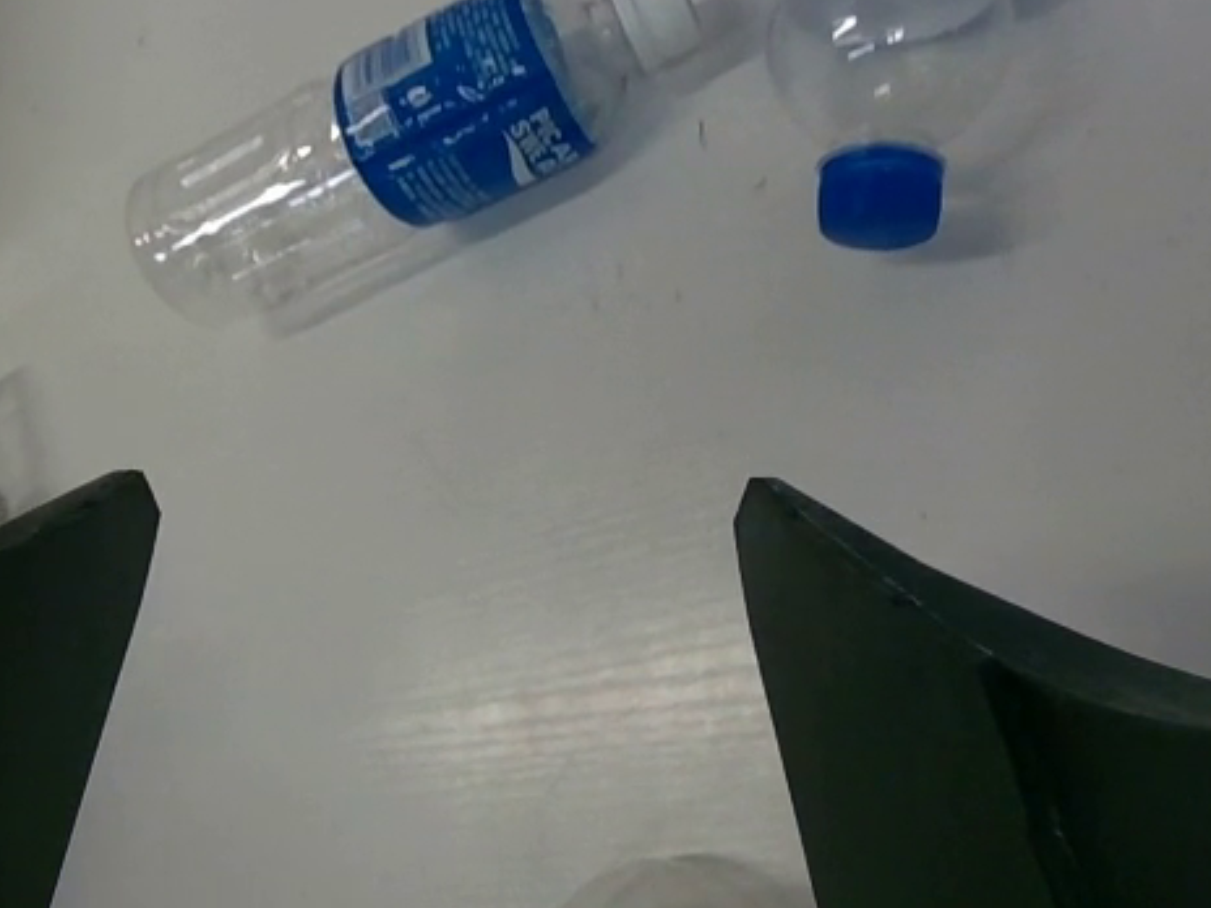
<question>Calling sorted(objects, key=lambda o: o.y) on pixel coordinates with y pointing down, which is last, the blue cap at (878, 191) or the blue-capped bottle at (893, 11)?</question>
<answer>the blue cap</answer>
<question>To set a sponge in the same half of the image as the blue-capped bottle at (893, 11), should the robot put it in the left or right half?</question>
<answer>right</answer>
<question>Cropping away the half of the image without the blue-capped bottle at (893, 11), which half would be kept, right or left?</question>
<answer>right</answer>
